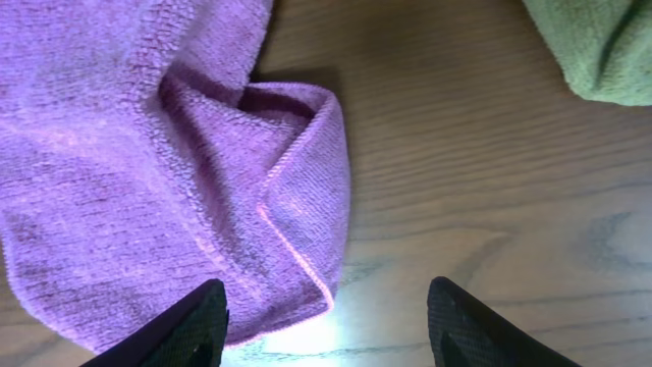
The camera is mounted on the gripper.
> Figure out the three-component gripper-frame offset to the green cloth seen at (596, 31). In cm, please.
Right by 14.1 centimeters, then up by 7.2 centimeters, then forward by 11.6 centimeters
